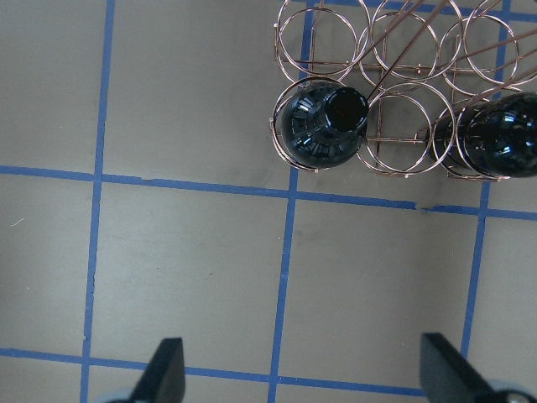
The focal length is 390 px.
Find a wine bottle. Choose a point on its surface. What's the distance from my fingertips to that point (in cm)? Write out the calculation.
Where the fingertips would meet: at (299, 345), depth ≈ 16.0 cm
Wine bottle: at (325, 117), depth ≈ 22.8 cm
Forward = object depth - fingertip depth = 22.8 - 16.0 = 6.8 cm
Right of the fingertips ≈ 1.9 cm
Down from the fingertips ≈ -10.8 cm
Total distance = sqrt(forward^2 + right^2 + down^2) = sqrt(6.8^2 + 1.9^2 + (-10.8)^2) = 12.9 cm
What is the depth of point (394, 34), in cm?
47.0
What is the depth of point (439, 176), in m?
0.479
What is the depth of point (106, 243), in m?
0.493
